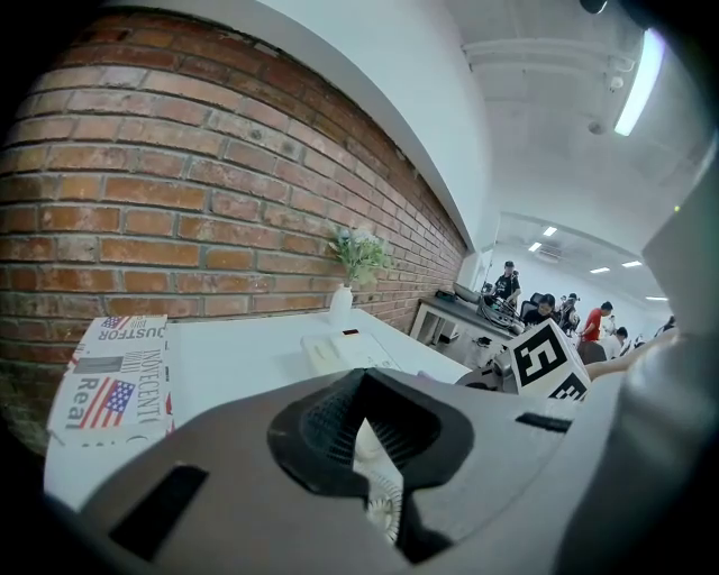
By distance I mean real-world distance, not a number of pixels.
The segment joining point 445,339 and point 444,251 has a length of 1579 mm.
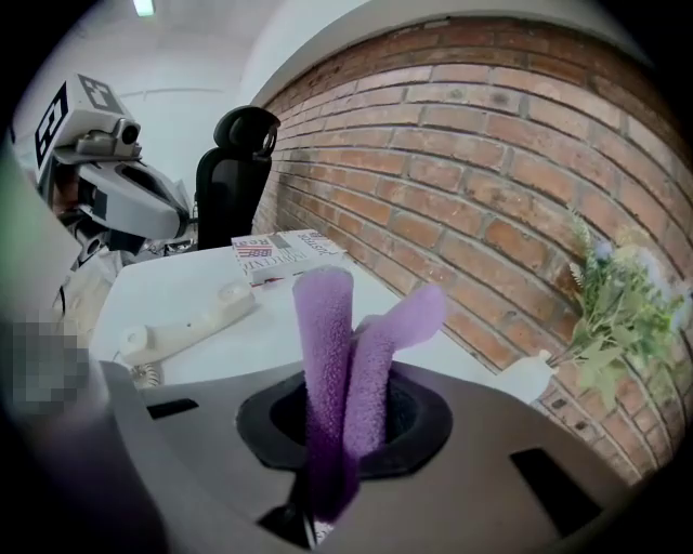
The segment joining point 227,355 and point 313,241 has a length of 340 mm.
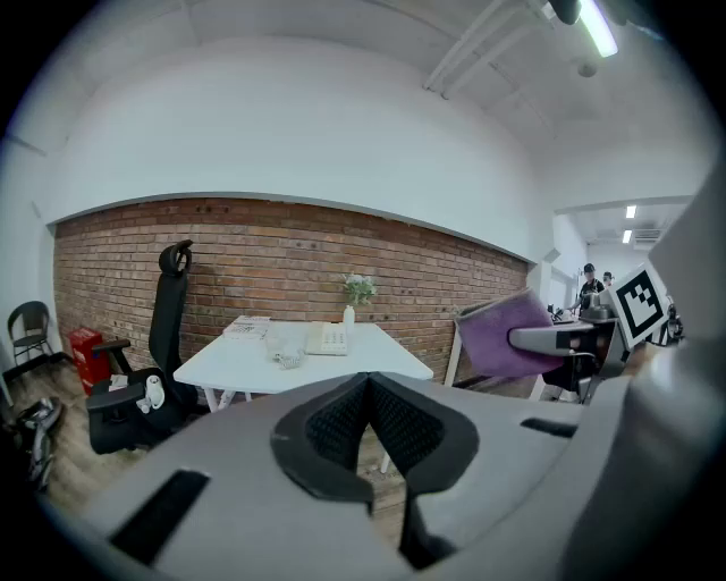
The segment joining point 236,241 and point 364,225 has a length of 762 mm.
